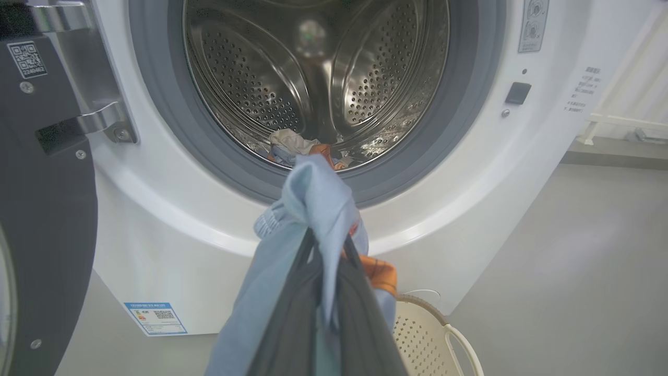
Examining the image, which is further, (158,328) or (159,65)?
(158,328)

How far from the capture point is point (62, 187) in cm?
18.4

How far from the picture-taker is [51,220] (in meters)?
0.180

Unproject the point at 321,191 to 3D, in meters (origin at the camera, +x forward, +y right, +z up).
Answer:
(0.093, -0.004, 0.004)

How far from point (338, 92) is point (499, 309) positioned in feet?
2.095

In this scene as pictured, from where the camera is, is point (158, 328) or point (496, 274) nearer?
point (158, 328)

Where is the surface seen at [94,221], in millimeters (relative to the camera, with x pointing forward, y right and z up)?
(215, -208, -18)

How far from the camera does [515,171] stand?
1.010ft

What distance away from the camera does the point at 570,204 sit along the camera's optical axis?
99.7cm

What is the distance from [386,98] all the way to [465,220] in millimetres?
382

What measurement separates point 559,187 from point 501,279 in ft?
2.540

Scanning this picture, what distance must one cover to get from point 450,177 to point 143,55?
346mm

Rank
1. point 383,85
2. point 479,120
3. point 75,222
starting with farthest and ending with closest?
point 383,85
point 479,120
point 75,222

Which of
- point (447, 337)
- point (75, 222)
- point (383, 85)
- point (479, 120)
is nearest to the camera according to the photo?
point (75, 222)

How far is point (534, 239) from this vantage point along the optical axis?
0.800 metres

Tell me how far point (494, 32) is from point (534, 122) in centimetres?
11.7

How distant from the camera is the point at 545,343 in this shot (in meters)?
0.529

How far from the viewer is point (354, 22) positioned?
1.668 feet

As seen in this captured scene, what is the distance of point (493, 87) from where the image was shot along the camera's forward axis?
26.1 cm

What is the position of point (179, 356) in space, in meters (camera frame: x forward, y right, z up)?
(0.451, -0.278, -0.283)

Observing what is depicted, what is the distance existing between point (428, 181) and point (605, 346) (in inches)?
25.06

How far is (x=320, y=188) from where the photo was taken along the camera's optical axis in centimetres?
9.3

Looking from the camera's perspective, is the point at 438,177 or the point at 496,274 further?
the point at 496,274
